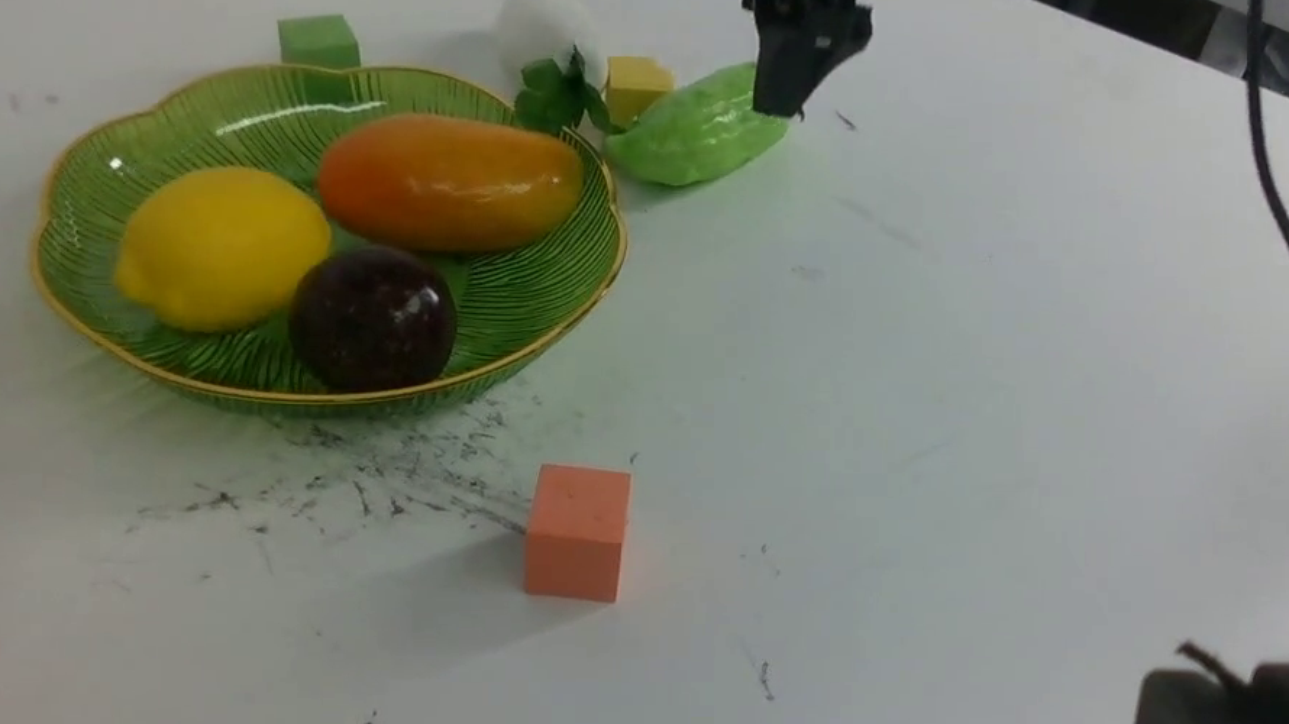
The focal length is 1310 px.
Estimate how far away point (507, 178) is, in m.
0.57
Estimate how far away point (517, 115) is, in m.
0.64
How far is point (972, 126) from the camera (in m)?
0.75
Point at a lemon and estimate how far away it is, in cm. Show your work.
Position in the image: (228, 232)
Edge pixels: (161, 319), (276, 176)
Apparent size = sqrt((276 - 161)^2 + (319 - 176)^2) = 184 px
Physical size: about 7.3 cm
Distance from the camera = focal length * physical size / apparent size = 1310 * 7.3 / 184 = 52.0 cm
